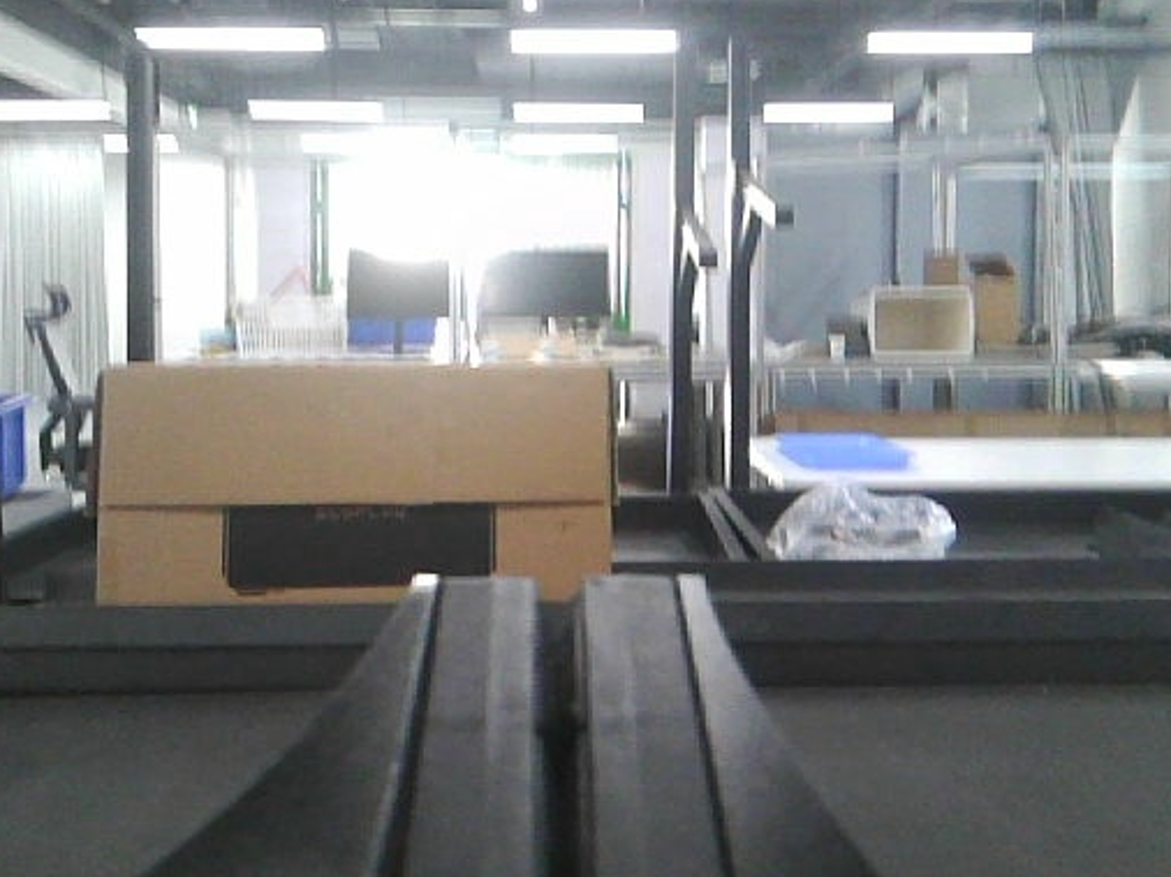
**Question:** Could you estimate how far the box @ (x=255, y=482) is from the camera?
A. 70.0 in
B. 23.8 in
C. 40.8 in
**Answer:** C

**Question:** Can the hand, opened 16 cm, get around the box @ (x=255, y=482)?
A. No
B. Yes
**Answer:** A

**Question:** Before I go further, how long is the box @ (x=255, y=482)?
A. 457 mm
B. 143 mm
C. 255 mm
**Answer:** A

